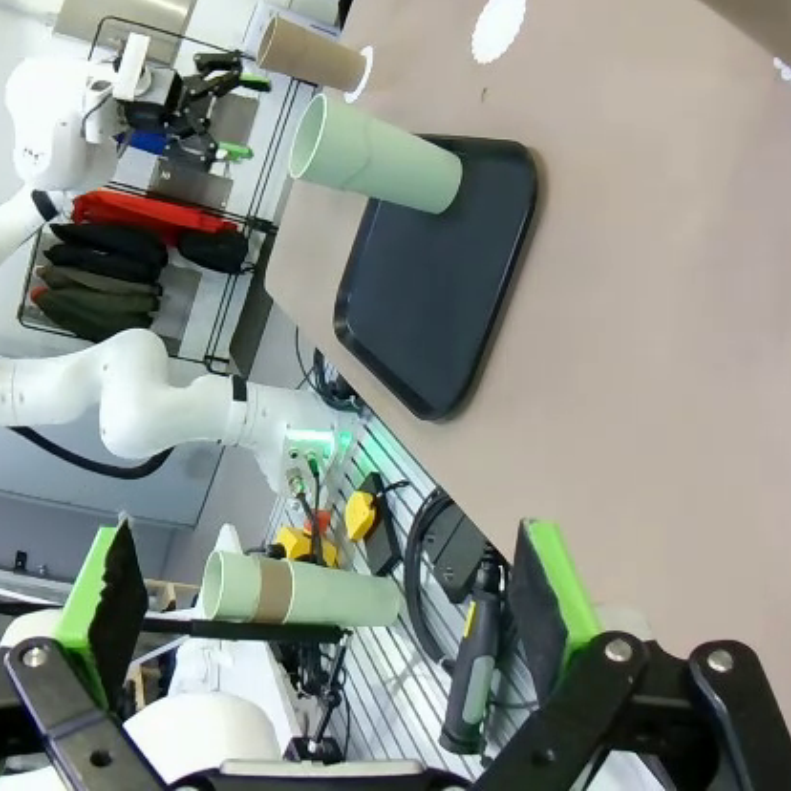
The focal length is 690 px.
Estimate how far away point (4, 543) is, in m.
4.747
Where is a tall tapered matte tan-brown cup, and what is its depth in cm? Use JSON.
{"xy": [293, 50], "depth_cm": 96.5}
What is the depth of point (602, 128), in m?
0.480
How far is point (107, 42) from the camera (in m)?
4.020
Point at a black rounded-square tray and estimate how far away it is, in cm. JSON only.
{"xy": [428, 276], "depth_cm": 69.2}
